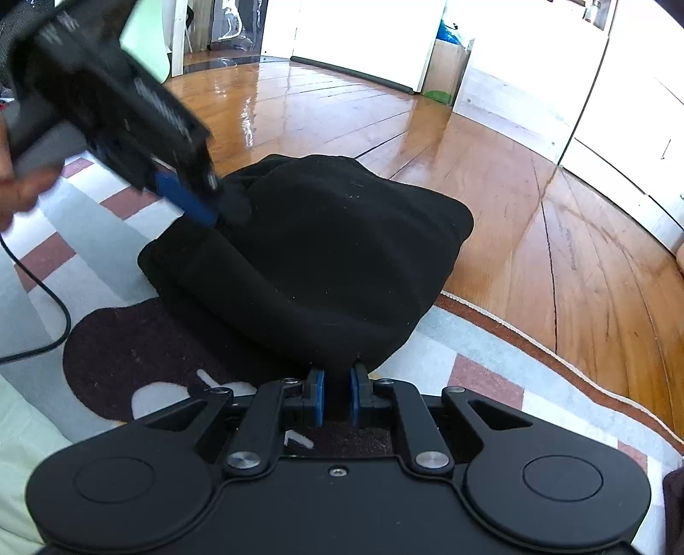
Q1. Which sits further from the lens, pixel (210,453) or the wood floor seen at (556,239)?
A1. wood floor seen at (556,239)

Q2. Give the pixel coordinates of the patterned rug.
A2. (492,372)

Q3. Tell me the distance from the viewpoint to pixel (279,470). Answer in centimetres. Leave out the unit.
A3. 5.3

